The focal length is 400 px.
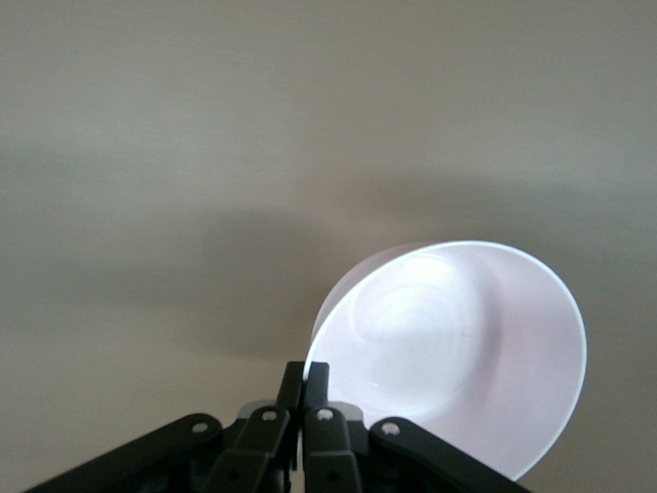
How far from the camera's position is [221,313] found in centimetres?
31.2

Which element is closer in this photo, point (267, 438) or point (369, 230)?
point (267, 438)

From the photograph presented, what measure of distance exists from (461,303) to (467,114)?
0.149m

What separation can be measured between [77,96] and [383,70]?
0.219 metres

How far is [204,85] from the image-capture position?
282 millimetres

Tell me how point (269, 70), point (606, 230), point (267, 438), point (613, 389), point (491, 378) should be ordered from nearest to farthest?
point (267, 438), point (491, 378), point (269, 70), point (606, 230), point (613, 389)

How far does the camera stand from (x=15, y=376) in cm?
31.7

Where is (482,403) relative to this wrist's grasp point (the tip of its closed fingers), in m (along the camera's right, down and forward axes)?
(0.090, 0.018, 0.045)

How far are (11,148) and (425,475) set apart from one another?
13.52 inches

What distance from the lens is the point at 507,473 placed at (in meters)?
0.177

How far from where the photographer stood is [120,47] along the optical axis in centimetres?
27.6

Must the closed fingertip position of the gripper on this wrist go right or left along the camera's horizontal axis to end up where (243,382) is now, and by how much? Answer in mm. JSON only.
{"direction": "left", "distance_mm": 61}

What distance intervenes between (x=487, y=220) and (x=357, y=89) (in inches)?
5.42

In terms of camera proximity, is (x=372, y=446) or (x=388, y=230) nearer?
(x=372, y=446)

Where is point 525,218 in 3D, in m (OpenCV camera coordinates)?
(0.149, -0.025, 0.305)

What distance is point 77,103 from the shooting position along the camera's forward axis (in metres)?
0.282

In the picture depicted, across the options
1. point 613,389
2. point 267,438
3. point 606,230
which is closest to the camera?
point 267,438

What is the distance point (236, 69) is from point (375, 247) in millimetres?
163

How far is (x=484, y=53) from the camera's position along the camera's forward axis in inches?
11.12

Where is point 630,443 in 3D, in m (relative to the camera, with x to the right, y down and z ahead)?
(0.258, 0.166, 0.341)

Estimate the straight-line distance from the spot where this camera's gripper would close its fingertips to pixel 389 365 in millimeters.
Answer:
75

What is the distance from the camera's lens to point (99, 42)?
275mm

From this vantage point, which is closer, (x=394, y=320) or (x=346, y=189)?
(x=394, y=320)

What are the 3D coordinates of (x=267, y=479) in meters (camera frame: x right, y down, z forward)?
(-0.015, 0.052, 0.089)

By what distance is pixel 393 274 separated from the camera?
0.217 meters

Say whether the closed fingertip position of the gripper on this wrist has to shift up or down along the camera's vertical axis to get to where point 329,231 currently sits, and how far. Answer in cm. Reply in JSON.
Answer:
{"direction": "up", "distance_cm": 7.7}

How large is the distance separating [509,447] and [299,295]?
0.577 ft
